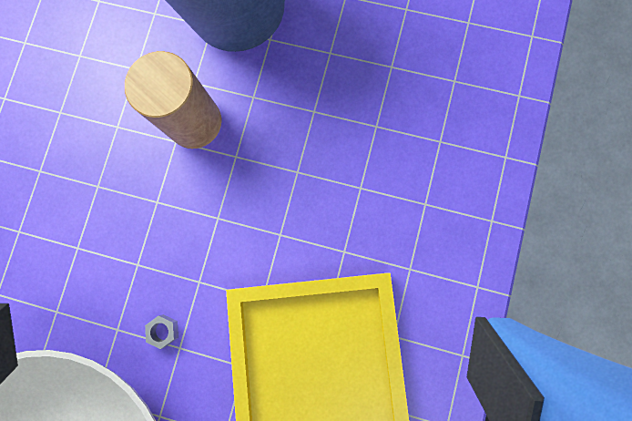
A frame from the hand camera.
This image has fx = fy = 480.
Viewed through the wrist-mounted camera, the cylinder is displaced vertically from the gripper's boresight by 4.0 centimeters up.
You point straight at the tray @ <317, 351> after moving 2.0 centimeters right and 9.8 centimeters down.
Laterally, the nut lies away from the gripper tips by 7.3 centimeters left.
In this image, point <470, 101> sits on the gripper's right.
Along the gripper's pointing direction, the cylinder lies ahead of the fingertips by 15.0 centimeters.
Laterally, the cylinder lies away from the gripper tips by 5.1 centimeters left.
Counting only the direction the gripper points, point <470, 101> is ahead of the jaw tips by 20.2 centimeters.
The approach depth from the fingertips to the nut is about 15.4 centimeters.
